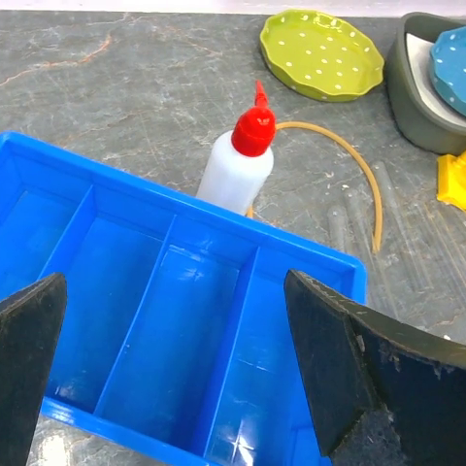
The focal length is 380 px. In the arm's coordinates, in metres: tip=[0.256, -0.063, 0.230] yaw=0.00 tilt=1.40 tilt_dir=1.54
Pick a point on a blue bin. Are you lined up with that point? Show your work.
Blue bin: at (175, 364)
Where the gripper would land if lowered straight down: (144, 376)
Error right in the picture: about 0.027 m
Error up in the picture: about 0.012 m
Picture right, in the arm's axes = (cos(yaw), sin(yaw)) = (cos(0.00), sin(0.00)) = (1.000, 0.000)
Picture up, in the arm's axes = (-sin(yaw), cos(yaw)) = (0.000, 1.000)
Move = error right * picture right + error up * picture up = 0.027 * (1.000, 0.000) + 0.012 * (0.000, 1.000) = (0.027, 0.012) m
Goal = tip + move = (0.256, -0.063) + (0.027, 0.012) = (0.283, -0.051) m
Distance to move = sqrt(0.027^2 + 0.012^2) = 0.030 m
Lined up (within 0.02 m)? 0.030 >= 0.02, so no
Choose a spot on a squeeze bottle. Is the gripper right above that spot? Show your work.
Squeeze bottle: at (239, 165)
Where the gripper would land if lowered straight down: (144, 376)
Error right in the picture: about 0.071 m
Error up in the picture: about 0.161 m
Picture right, in the arm's axes = (cos(yaw), sin(yaw)) = (cos(0.00), sin(0.00)) = (1.000, 0.000)
Picture up, in the arm's axes = (-sin(yaw), cos(yaw)) = (0.000, 1.000)
Move = error right * picture right + error up * picture up = 0.071 * (1.000, 0.000) + 0.161 * (0.000, 1.000) = (0.071, 0.161) m
Goal = tip + move = (0.256, -0.063) + (0.071, 0.161) = (0.327, 0.098) m
Distance to move = sqrt(0.071^2 + 0.161^2) = 0.176 m
Lined up (within 0.02 m)? 0.176 >= 0.02, so no
